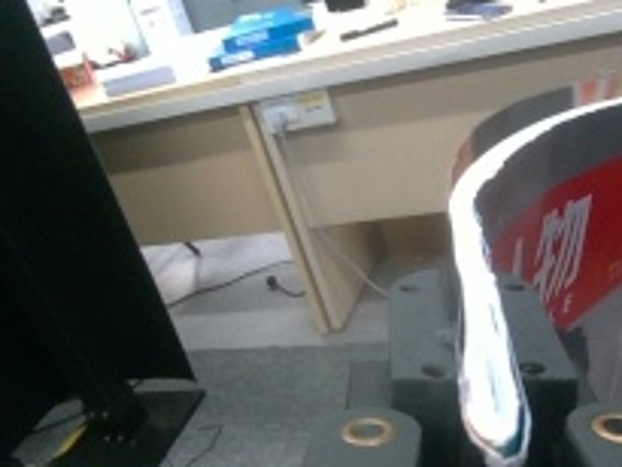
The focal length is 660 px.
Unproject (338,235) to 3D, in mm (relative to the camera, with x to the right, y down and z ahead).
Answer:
(80, 6, 1813)

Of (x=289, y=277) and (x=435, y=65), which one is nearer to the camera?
(x=435, y=65)

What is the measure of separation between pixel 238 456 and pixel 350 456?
1491 mm

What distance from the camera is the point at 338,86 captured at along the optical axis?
1.464 meters

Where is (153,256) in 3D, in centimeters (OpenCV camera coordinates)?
(-60.0, 9.3, 266.0)

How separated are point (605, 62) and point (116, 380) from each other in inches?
50.93

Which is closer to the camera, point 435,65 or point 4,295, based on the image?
point 435,65

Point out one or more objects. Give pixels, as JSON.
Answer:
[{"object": "thin magazine", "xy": [574, 235]}]

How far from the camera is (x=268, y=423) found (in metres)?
1.545

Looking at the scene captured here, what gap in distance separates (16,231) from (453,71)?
0.953 metres

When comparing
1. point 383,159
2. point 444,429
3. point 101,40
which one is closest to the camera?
point 444,429

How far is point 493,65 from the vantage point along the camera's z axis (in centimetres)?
132.3

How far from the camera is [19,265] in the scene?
1.445m

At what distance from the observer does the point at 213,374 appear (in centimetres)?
181.3

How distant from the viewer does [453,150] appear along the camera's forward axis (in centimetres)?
145.1

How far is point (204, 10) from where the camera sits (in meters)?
4.983

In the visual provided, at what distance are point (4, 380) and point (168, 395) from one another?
0.372 meters

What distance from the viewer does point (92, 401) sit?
5.268 feet
